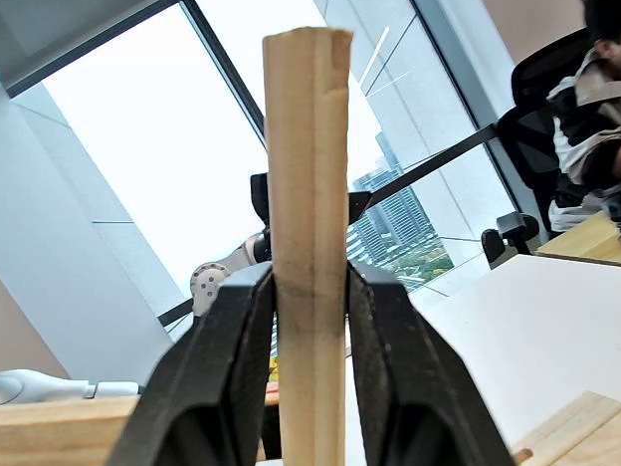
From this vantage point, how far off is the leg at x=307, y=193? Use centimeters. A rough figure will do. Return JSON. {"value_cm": 9}
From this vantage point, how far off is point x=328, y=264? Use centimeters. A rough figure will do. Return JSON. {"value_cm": 9}
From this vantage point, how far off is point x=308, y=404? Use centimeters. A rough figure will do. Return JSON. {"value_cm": 10}
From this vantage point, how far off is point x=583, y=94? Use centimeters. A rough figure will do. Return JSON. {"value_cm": 90}
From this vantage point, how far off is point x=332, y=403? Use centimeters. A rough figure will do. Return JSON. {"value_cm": 10}
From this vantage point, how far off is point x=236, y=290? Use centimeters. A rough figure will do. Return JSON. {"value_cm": 8}
